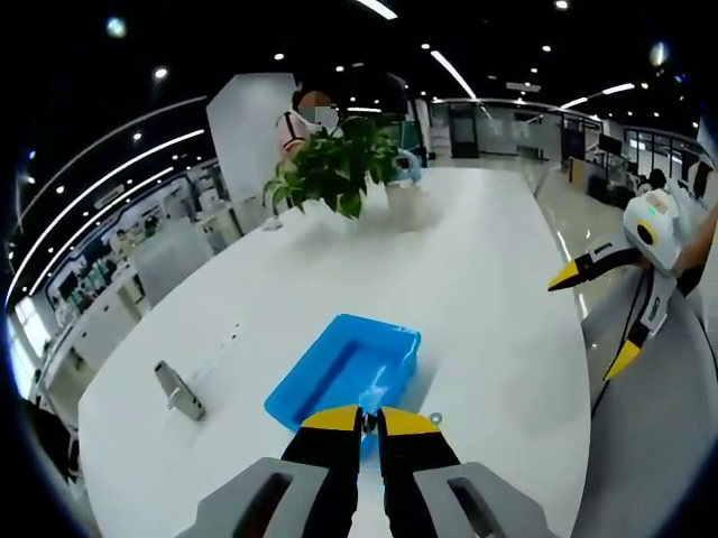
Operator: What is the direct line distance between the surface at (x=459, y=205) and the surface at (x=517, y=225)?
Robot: 24.2 centimetres.
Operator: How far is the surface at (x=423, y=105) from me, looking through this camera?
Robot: 460.5 centimetres.
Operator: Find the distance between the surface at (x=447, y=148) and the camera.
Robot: 515.5 centimetres.
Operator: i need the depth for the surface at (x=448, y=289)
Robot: 40.5 centimetres.
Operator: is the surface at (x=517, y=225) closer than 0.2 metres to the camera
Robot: No.
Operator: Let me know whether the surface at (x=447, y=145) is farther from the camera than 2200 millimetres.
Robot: Yes.
